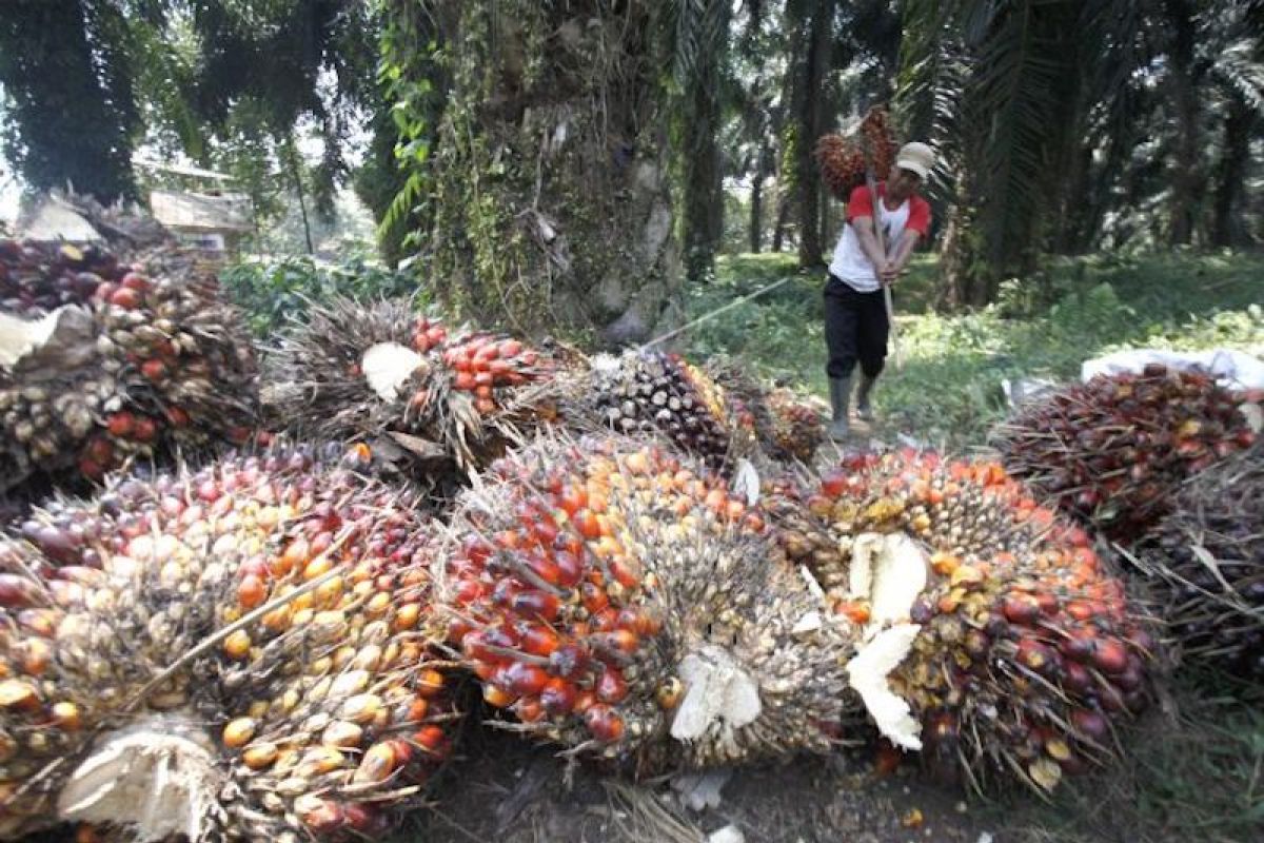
Input: The point at 194,411 and the harvesting pole: which one is nearer to the camera? Answer in a sentence.
Output: It looks like the point at 194,411 is nearer.
Input: Say the depth of the point at 449,595. Tell me briefly.
Output: Roughly 217 cm from the viewpoint.
Input: Not the pixel distance, the real one: how far is the point at 612,296 from the harvesting pole at 881,244? Answer in a sentence.
Output: It's about 173 cm.
Input: The point at 677,38 is how far from the camera? Tell me briefly.
Output: Around 389 cm.
Input: Estimate depth: the point at 612,296. Answer in a sentence.
Output: The depth is 396 cm.
Input: How far apart, point to point, are the point at 194,411 and the point at 677,38? Tell me briefly.
Output: Just about 250 cm.
